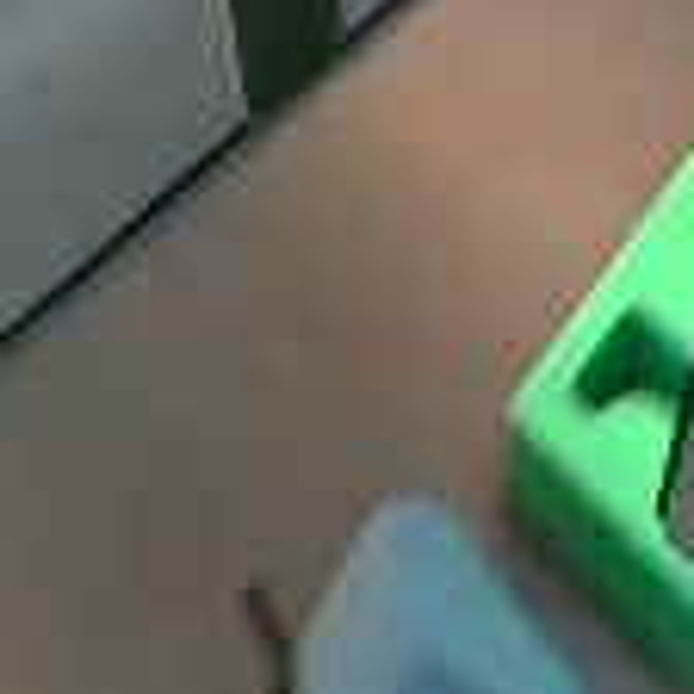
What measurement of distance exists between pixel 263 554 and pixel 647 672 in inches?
5.86

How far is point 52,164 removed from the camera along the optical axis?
0.42 metres

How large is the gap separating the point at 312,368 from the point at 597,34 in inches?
7.37

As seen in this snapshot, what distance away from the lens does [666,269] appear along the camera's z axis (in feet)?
1.14

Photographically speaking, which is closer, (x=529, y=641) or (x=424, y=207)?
(x=529, y=641)

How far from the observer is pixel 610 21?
1.518ft

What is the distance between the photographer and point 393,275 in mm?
419

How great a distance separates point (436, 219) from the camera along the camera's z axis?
428 mm

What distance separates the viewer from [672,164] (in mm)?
428

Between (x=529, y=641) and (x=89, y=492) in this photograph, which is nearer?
(x=529, y=641)

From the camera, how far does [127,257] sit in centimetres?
43.7

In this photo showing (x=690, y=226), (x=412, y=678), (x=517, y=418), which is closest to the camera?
(x=412, y=678)

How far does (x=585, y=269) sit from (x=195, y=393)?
16.9cm

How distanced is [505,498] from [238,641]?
110 millimetres

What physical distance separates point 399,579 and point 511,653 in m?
0.04

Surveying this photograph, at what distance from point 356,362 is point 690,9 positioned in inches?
8.41

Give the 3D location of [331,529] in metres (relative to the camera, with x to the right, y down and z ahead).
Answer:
(-0.005, 0.054, 0.376)

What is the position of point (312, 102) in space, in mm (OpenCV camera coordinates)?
(-15, -85, 460)

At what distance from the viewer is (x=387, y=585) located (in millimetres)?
230

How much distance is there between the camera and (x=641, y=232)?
1.168 ft

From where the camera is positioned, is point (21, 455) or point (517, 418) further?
point (21, 455)

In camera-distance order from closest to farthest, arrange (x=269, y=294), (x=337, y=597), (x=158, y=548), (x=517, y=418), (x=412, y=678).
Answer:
1. (x=412, y=678)
2. (x=337, y=597)
3. (x=517, y=418)
4. (x=158, y=548)
5. (x=269, y=294)

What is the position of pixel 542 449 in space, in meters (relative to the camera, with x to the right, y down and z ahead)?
(0.068, 0.027, 0.329)
